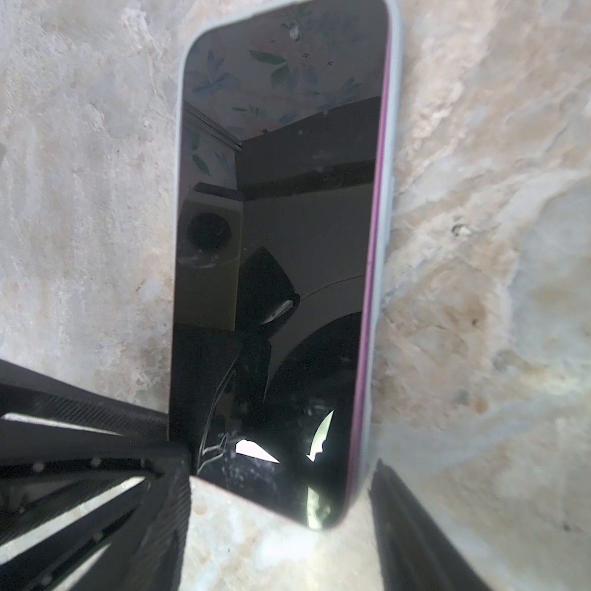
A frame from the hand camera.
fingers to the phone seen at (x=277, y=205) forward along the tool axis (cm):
5
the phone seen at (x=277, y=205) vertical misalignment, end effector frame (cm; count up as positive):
6
